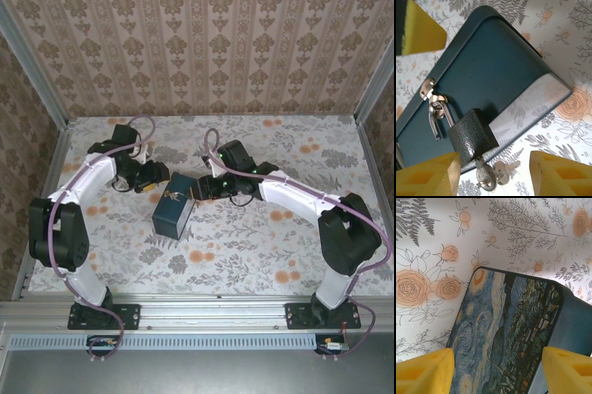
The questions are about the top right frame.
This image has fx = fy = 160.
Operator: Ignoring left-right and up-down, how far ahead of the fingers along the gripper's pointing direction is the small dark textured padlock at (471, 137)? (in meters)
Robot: Along the gripper's pointing direction, the small dark textured padlock at (471, 137) lies ahead of the fingertips by 0.014 m.
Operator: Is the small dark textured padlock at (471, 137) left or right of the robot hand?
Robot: To reach the small dark textured padlock at (471, 137), the hand has to go left.
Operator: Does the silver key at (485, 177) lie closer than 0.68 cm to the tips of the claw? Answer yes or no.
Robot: No
